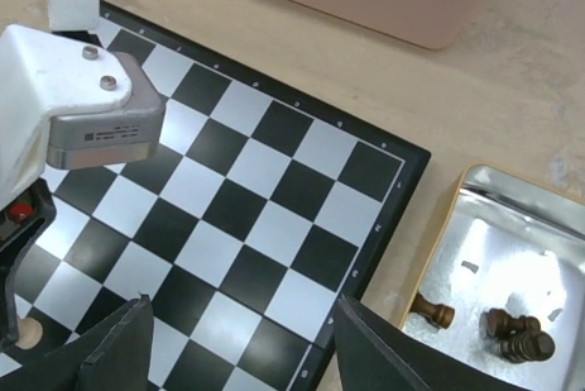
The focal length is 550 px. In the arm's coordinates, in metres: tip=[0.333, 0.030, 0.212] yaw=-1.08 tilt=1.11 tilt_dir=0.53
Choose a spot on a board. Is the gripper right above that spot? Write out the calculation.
Board: at (236, 227)
Spot straight below the gripper: (268, 349)
Offset right in the picture ~ -0.018 m
Offset up in the picture ~ 0.074 m
Picture right, in the arm's axes = (cos(yaw), sin(yaw)) = (cos(-1.08), sin(-1.08)) = (0.471, -0.882)
Picture up, in the arm's axes = (-sin(yaw), cos(yaw)) = (0.882, 0.471)
Move = offset right * picture right + offset up * picture up = -0.018 * (0.471, -0.882) + 0.074 * (0.882, 0.471) = (0.057, 0.051) m
Goal = tip + move = (0.333, 0.030) + (0.057, 0.051) = (0.390, 0.081) m
Length of the move = sqrt(0.057**2 + 0.051**2) = 0.076 m
Lined up (within 0.02 m)? 0.076 >= 0.02, so no
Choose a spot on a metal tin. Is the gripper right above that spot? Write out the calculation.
Metal tin: at (538, 257)
Spot straight below the gripper: (268, 349)
Offset right in the picture ~ 0.169 m
Offset up in the picture ~ 0.053 m
Picture right, in the arm's axes = (cos(yaw), sin(yaw)) = (cos(-1.08), sin(-1.08)) = (0.471, -0.882)
Picture up, in the arm's axes = (-sin(yaw), cos(yaw)) = (0.882, 0.471)
Move = offset right * picture right + offset up * picture up = 0.169 * (0.471, -0.882) + 0.053 * (0.882, 0.471) = (0.126, -0.124) m
Goal = tip + move = (0.333, 0.030) + (0.126, -0.124) = (0.459, -0.094) m
Length of the move = sqrt(0.126**2 + (-0.124)**2) = 0.177 m
Lined up (within 0.02 m)? 0.177 >= 0.02, so no
